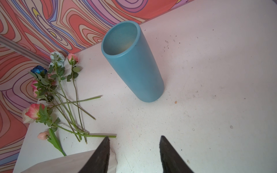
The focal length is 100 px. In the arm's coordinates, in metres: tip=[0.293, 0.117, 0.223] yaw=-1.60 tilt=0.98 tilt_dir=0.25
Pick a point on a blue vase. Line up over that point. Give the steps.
Blue vase: pixel (135, 67)
Where the gripper would land: (163, 139)
Error right in the image ≈ -0.010 m
Error up in the image ≈ 0.105 m
Image right, in the arm's axes = (cos(yaw), sin(yaw)) = (cos(-1.60), sin(-1.60)) = (-0.029, -1.000)
Image up, in the arm's axes = (-sin(yaw), cos(yaw)) = (1.000, -0.029)
Move = error right * image right + error up * image up = -0.010 * (-0.029, -1.000) + 0.105 * (1.000, -0.029) = (0.105, 0.007) m
Target = tip + move = (0.293, 0.117) + (0.105, 0.007) = (0.398, 0.124) m
Length of the move = sqrt(0.105^2 + 0.007^2) = 0.105 m
Lined up before moving (within 0.02 m)? 0.105 >= 0.02, so no
